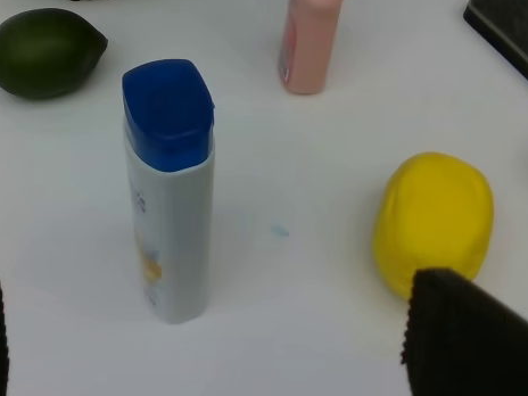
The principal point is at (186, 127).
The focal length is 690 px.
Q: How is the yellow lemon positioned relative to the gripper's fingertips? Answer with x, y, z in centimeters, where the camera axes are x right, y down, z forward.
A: [12.6, 1.7, 23.8]
